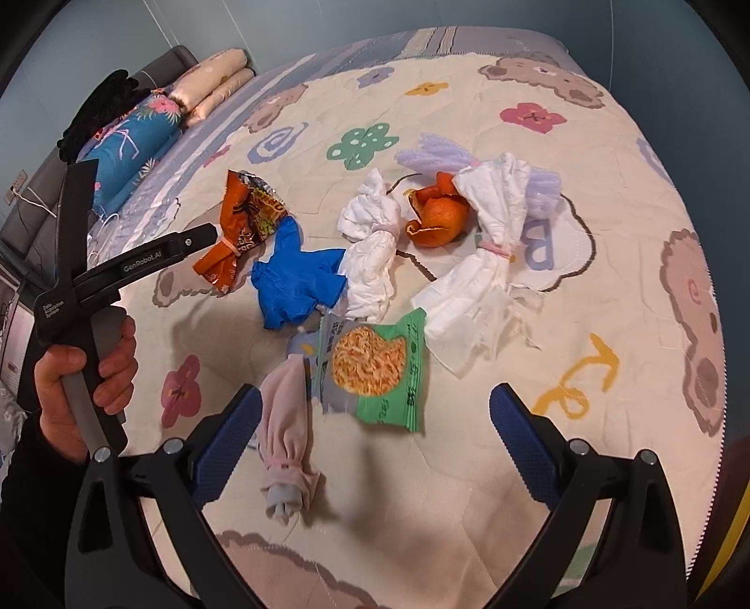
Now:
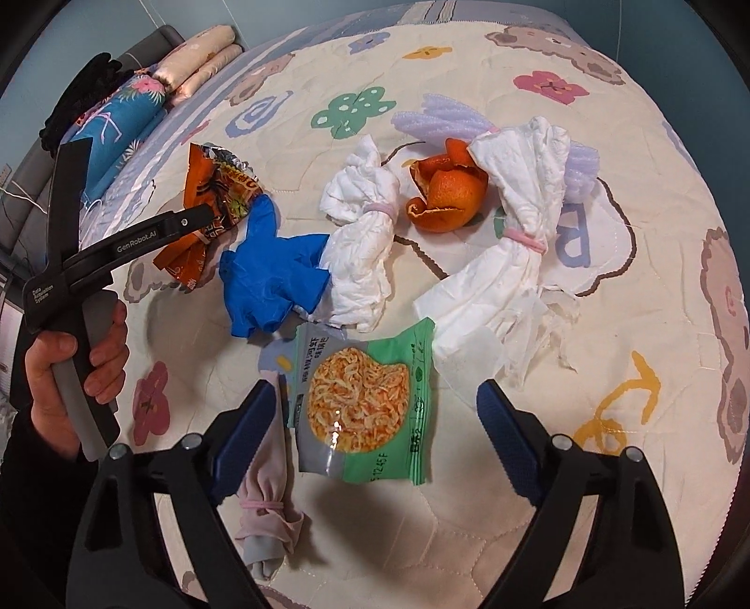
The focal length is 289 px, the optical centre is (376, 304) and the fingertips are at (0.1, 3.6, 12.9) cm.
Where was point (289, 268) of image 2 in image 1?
[314, 274]
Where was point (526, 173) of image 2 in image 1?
[495, 197]
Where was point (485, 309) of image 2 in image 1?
[465, 301]
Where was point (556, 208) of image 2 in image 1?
[518, 223]
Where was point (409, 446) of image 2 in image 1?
[406, 399]
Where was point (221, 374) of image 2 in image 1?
[252, 361]
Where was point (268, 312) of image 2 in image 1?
[297, 308]
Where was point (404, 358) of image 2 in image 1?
[402, 333]
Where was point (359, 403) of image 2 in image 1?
[369, 361]
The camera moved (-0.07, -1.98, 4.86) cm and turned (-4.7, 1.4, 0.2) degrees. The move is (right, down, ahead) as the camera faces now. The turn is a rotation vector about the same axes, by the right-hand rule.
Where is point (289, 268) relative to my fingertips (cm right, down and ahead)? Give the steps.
Same point in image 1: (314, 274)
Lens distortion: small
With the camera's turn undone = (314, 274) rotated by (4.7, -1.4, -0.2) degrees = (306, 250)
Shift in y = 250 - 268 = -18 px
Pixels from centre = 250 - 304 = -54 px
Depth = (focal length · move down - pixels from centre · move ahead) / shift = (289 · (-1.98) - (-54) · 4.86) / (-18) = (-572.22 - (-262.44)) / (-18) = -309.78 / (-18) = 17.2 cm
Right of the camera ≈ -5.4 cm
Down from the camera ≈ -2.2 cm
Offset = (right, down, depth) - fingertips = (-5.4, -2.2, 17.2) - (0.1, 3.6, 12.9) = (-5.5, -5.8, 4.3) cm
Between the fingers? no
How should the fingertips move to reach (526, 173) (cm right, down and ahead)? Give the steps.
Same point in image 1: (495, 197)
Lens distortion: too large to triangulate
Depth by eye ≈ 12.6 cm
Right of the camera ≈ 7.9 cm
Down from the camera ≈ -6.9 cm
Offset = (right, down, depth) - fingertips = (7.9, -6.9, 12.6) - (0.1, 3.6, 12.9) = (7.8, -10.5, -0.3) cm
Between the fingers? no
